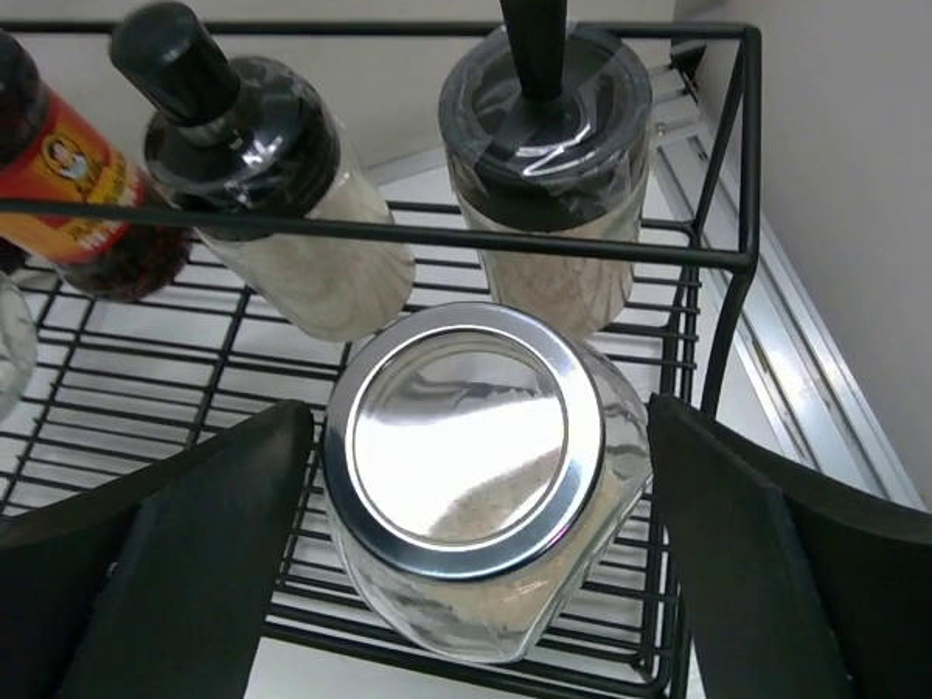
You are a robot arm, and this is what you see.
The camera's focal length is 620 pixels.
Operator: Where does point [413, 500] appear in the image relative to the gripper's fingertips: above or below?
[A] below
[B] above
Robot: A
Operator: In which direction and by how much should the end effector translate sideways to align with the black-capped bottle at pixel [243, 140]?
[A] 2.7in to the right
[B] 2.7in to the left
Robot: B
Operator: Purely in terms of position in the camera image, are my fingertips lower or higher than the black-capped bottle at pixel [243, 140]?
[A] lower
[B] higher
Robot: A
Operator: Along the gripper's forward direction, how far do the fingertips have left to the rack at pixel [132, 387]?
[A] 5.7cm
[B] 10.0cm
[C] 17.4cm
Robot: C
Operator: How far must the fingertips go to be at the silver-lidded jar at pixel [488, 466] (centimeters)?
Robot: 1.4cm.
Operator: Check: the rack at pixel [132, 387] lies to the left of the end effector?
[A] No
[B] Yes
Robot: B
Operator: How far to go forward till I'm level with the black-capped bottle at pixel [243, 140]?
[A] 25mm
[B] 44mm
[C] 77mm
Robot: C
